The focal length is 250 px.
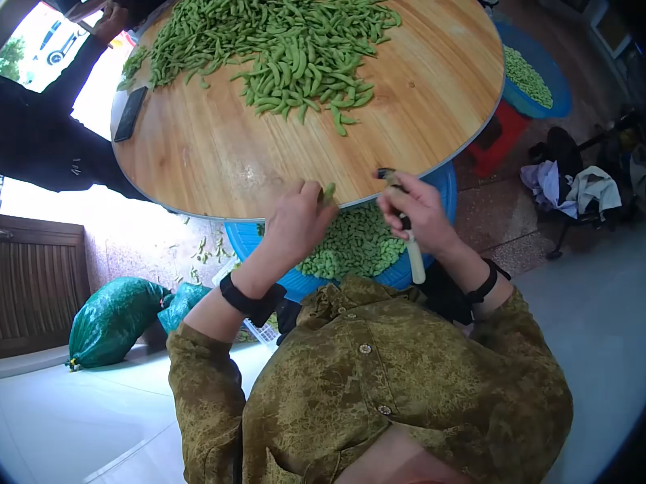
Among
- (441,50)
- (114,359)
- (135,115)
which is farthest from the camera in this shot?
(114,359)

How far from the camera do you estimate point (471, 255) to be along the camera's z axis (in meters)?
0.294

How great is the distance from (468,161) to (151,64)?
55.25 inches

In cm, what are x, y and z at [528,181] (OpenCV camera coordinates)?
(103.8, -28.6, 89.3)

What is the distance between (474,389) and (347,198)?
0.306 metres

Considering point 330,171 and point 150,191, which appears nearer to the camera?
point 330,171

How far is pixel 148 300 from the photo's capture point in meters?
1.144

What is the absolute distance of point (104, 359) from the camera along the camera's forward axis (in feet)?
2.406

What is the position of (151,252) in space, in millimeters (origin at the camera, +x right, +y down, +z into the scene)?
(-1091, 75, 1313)

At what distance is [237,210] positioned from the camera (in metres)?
0.397

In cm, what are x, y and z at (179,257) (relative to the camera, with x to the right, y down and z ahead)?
(-82.7, 9.7, 126.7)

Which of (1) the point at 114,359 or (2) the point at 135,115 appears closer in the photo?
(2) the point at 135,115

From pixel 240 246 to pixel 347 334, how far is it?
256 millimetres

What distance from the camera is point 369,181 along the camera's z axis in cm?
36.6

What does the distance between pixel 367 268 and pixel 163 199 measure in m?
0.431

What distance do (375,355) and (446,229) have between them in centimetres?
17.1

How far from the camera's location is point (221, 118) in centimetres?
40.6

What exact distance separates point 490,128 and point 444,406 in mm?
960

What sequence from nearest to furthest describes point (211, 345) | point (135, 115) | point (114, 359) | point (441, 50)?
point (211, 345)
point (441, 50)
point (135, 115)
point (114, 359)

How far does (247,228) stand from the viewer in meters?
0.436

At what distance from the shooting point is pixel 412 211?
0.284 m

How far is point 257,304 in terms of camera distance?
32.5 cm
